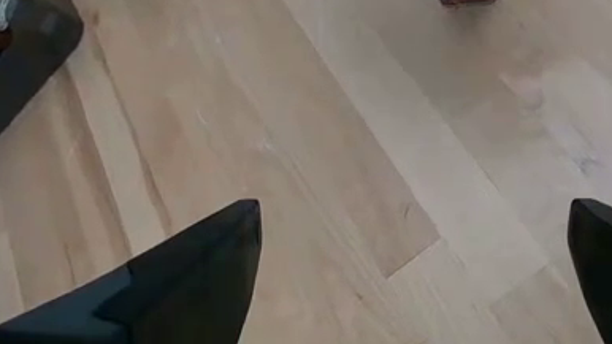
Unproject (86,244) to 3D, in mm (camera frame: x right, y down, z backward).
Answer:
(-199, 66, -502)

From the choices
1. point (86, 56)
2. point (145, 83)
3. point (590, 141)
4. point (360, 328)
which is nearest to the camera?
point (590, 141)

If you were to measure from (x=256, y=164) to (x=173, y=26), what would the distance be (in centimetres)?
18.0

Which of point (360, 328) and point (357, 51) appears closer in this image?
point (360, 328)

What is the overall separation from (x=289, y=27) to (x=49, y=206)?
306 millimetres

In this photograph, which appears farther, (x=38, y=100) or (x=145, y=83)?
(x=38, y=100)

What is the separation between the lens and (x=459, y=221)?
0.33m

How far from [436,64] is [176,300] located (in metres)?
0.31

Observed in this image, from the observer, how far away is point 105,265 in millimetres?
485

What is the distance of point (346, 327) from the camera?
353 mm

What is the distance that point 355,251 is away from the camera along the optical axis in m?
0.36

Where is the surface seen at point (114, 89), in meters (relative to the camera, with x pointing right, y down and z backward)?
(-0.187, -0.083, -0.525)

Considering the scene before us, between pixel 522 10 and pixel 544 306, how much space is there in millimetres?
192

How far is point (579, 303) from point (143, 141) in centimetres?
38.3

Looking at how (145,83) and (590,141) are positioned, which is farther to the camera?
(145,83)

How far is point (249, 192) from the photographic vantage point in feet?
1.37

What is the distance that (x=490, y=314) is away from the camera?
1.003 ft

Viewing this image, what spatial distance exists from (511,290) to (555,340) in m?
0.04

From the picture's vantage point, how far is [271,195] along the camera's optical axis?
15.93 inches

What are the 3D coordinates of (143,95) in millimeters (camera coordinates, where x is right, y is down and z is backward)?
(-152, -73, -502)

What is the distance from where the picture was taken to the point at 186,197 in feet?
1.48

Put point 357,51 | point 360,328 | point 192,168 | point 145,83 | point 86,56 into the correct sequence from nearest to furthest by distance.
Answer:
1. point 360,328
2. point 357,51
3. point 192,168
4. point 145,83
5. point 86,56

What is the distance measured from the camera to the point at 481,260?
314mm
